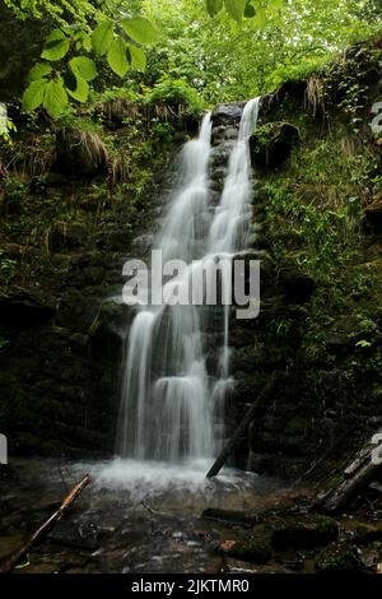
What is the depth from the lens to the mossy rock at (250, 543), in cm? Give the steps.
Edge pixels: (229, 553), (272, 553)
True size across the view ≈ 27.6 cm
Size in pixels = 272 − 229 = 43 px
Focal length ≈ 440 px
Depth = focal length × true size ÷ size in pixels = 440 × 27.6 ÷ 43 = 282.4 cm
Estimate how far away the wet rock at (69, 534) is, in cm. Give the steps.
Edge pixels: (48, 535), (97, 540)
True size across the view ≈ 36.4 cm
Size in pixels = √((97 − 48)² + (540 − 535)²) = 49 px
Depth = focal length × true size ÷ size in pixels = 440 × 36.4 ÷ 49 = 326.9 cm
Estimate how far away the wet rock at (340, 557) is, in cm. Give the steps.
Edge pixels: (316, 564), (365, 564)
True size across the view ≈ 28.9 cm
Size in pixels = 365 − 316 = 49 px
Depth = focal length × true size ÷ size in pixels = 440 × 28.9 ÷ 49 = 259.5 cm
